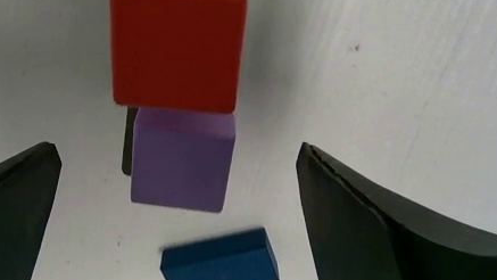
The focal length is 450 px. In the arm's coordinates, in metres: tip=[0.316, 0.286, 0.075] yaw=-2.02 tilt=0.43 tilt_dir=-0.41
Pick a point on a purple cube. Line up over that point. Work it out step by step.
Purple cube: pixel (181, 148)
Spot straight below the gripper: (177, 153)
Error right in the picture ≈ 0.002 m
Error up in the picture ≈ 0.010 m
Picture right, in the arm's axes = (cos(yaw), sin(yaw)) = (cos(-2.02), sin(-2.02)) = (-0.434, -0.901)
Picture up, in the arm's axes = (-sin(yaw), cos(yaw)) = (0.901, -0.434)
Move = error right × picture right + error up × picture up = 0.002 × (-0.434, -0.901) + 0.010 × (0.901, -0.434) = (0.008, -0.006) m
New position = tip + move = (0.316, 0.286) + (0.008, -0.006) = (0.324, 0.280) m
Distance to move = √(0.008² + (-0.006)²) = 0.010 m
Lined up to begin with (within 0.02 m)? 0.010 < 0.02, so yes
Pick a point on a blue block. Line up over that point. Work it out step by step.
Blue block: pixel (234, 262)
Spot straight below the gripper: (177, 153)
Error right in the picture ≈ 0.027 m
Error up in the picture ≈ -0.099 m
Picture right, in the arm's axes = (cos(yaw), sin(yaw)) = (cos(-2.02), sin(-2.02)) = (-0.434, -0.901)
Picture up, in the arm's axes = (-sin(yaw), cos(yaw)) = (0.901, -0.434)
Move = error right × picture right + error up × picture up = 0.027 × (-0.434, -0.901) + (-0.099) × (0.901, -0.434) = (-0.101, 0.019) m
New position = tip + move = (0.316, 0.286) + (-0.101, 0.019) = (0.215, 0.305) m
Distance to move = √((-0.101)² + 0.019²) = 0.103 m
Lined up to begin with (within 0.02 m)? 0.103 ≥ 0.02, so no
